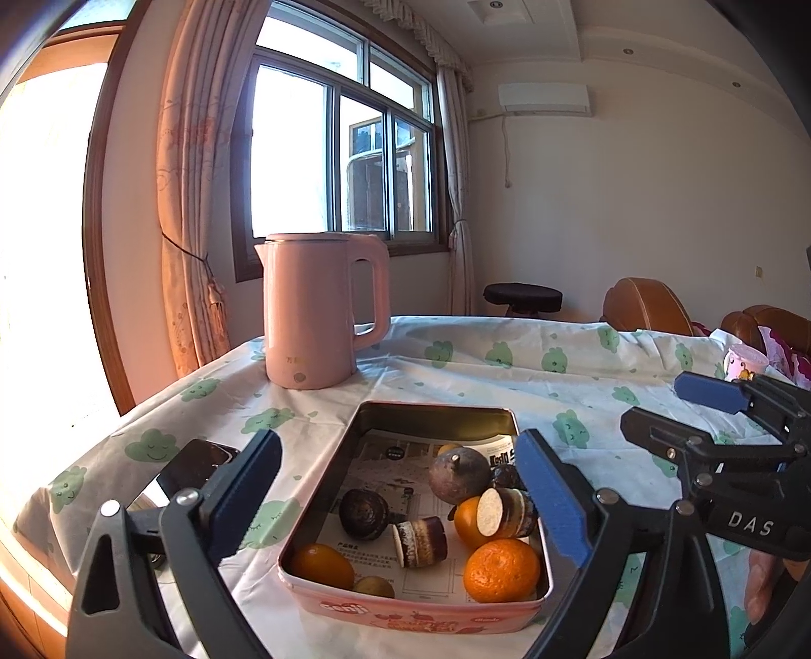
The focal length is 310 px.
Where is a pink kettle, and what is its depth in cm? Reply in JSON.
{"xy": [320, 309], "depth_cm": 40.1}
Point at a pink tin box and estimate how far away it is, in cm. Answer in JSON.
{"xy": [355, 606], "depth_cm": 11.7}
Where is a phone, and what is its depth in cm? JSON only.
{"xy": [193, 469], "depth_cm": 23.7}
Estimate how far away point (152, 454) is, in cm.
23.6
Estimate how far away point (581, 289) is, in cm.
218.8
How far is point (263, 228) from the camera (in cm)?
114.3
